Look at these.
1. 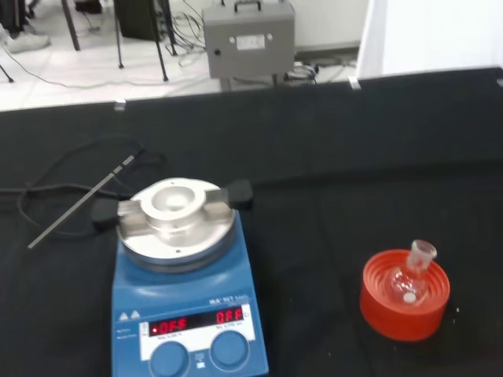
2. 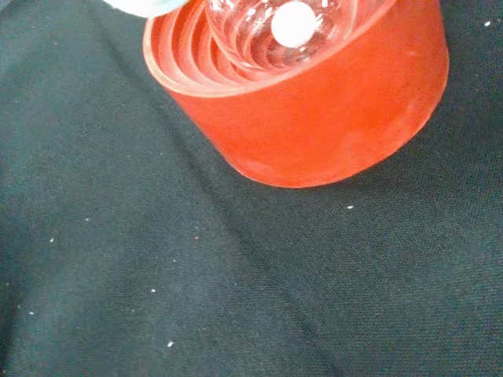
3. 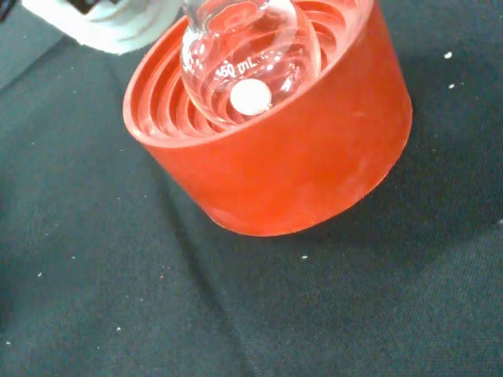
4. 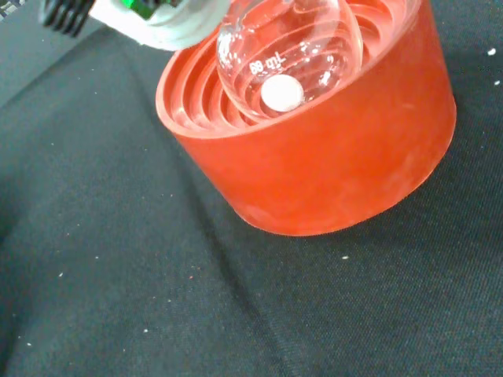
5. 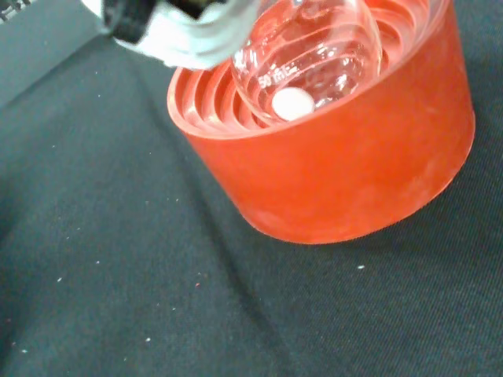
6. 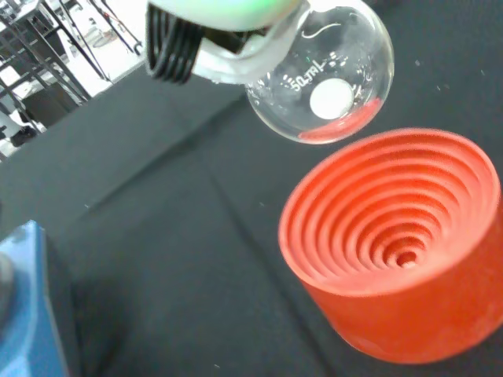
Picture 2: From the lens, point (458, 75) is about 0.162 m away.
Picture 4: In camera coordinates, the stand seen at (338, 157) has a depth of 0.135 m.
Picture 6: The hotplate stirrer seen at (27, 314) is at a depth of 0.267 m.
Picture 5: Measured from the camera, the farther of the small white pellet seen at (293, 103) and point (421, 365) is the small white pellet seen at (293, 103).
